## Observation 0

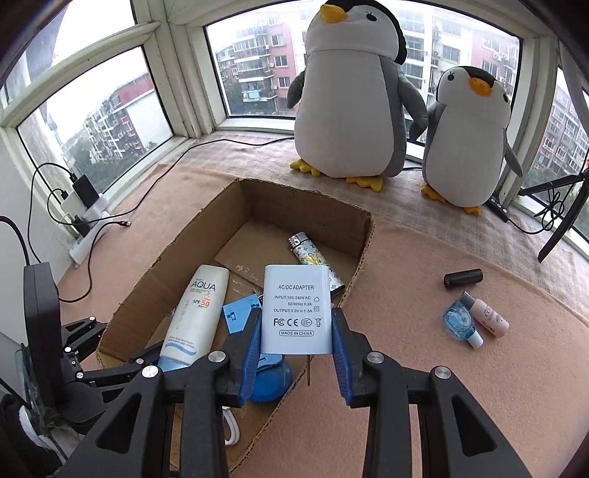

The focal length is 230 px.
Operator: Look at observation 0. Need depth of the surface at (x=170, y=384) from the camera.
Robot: Estimated at 6.3 cm.
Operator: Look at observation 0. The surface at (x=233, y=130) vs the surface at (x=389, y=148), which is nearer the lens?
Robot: Looks like the surface at (x=389, y=148).
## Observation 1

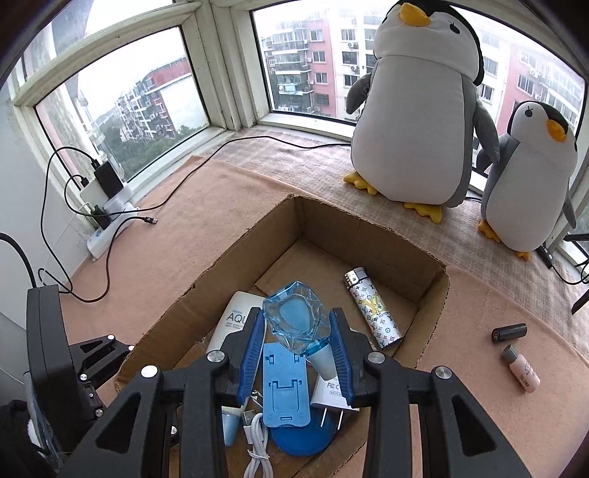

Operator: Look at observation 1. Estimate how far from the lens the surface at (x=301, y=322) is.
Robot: Depth: 11.4 cm.
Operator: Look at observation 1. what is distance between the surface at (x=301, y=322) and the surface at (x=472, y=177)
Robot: roughly 38.6 cm
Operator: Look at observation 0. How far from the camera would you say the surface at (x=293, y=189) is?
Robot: Its depth is about 22.7 cm.
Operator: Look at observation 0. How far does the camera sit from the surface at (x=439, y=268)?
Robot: About 22.4 cm.
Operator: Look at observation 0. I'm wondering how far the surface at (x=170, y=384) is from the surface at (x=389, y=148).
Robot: Best guess: 32.9 cm.
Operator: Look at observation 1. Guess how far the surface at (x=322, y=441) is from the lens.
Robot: I'd say 12.8 cm.
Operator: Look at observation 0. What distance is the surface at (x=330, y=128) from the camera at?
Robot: Its depth is about 26.8 cm.
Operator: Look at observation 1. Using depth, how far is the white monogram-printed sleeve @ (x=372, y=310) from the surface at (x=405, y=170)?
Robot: The distance is about 17.3 cm.
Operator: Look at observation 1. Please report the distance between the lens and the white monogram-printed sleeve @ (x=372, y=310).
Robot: Approximately 18.8 cm.
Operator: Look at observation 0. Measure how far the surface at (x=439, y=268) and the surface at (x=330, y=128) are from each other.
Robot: Roughly 22.6 cm in a straight line.
